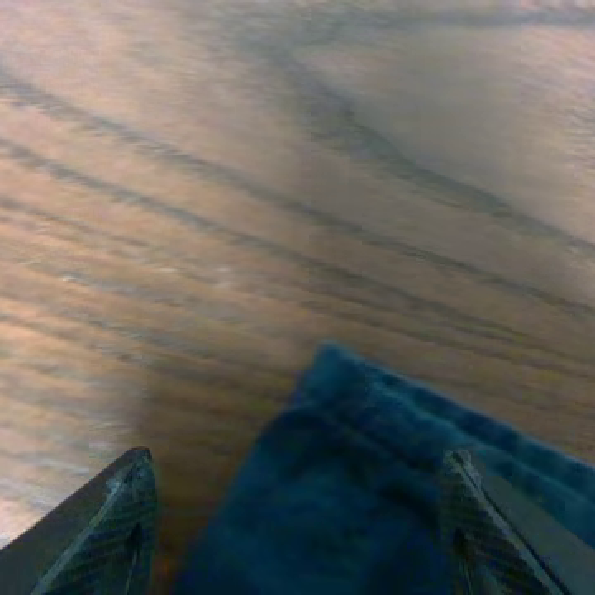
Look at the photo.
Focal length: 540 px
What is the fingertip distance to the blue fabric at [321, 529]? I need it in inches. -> 0.6
